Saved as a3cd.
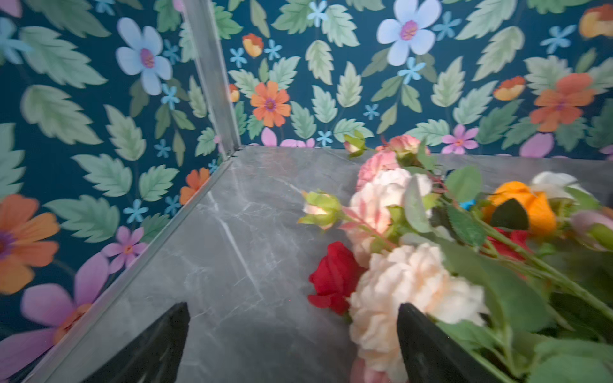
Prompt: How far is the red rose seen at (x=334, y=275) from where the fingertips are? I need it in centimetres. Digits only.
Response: 7.7

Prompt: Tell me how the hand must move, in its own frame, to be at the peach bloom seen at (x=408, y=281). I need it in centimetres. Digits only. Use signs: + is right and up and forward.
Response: [+5.9, +0.1, +1.7]

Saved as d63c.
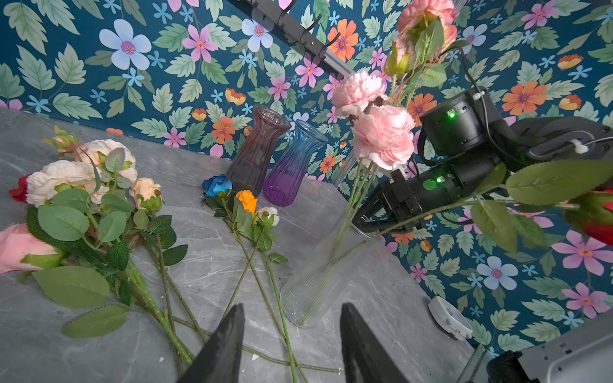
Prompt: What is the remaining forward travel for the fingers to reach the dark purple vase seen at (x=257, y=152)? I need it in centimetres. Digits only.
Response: 43.0

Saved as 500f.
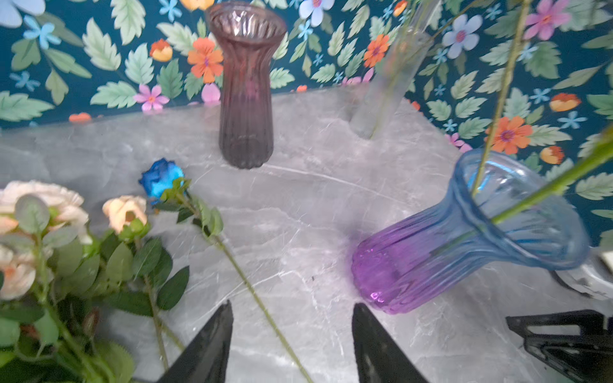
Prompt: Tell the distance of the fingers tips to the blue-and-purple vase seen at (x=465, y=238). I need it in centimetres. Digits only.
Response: 16.0

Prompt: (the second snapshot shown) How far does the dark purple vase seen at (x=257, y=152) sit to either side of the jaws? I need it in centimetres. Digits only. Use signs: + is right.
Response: -8.1

